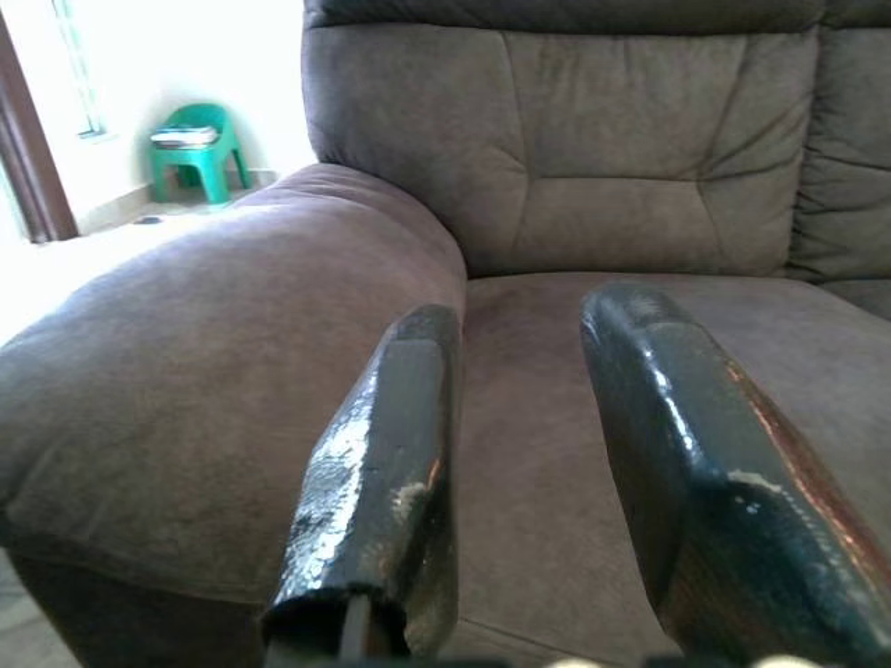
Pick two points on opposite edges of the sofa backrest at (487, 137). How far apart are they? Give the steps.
Actual size: about 67.5 cm
Edge pixels: (311, 137), (805, 137)
Apparent size = 805 - 311 = 494 px
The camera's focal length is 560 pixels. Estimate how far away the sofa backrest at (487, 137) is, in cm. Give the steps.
Depth = focal length * actual size / apparent size = 560 * 67.5 / 494 = 76.5 cm
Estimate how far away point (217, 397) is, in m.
0.284
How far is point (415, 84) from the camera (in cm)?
71.5
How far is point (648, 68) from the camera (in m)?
0.727
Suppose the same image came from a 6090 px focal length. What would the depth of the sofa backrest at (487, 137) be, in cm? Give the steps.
Depth = focal length * actual size / apparent size = 6090 * 67.5 / 494 = 832.1 cm
